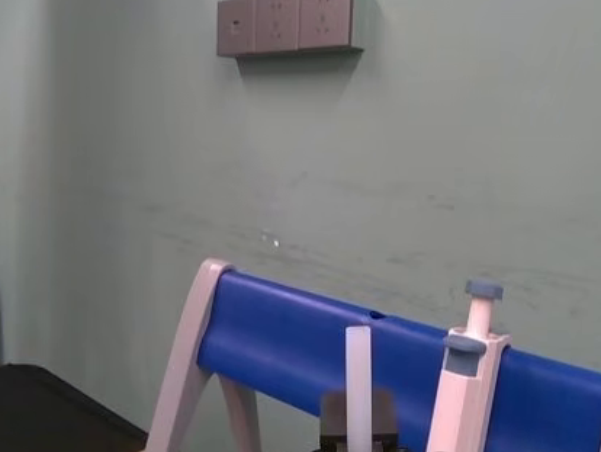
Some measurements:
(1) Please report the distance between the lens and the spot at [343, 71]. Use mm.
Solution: 789
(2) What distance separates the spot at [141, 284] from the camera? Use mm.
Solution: 1168
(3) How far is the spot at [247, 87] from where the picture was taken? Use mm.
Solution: 917
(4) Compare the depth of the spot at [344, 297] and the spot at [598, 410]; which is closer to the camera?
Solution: spot at [598, 410]
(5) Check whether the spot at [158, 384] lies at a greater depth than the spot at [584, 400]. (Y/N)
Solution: Y
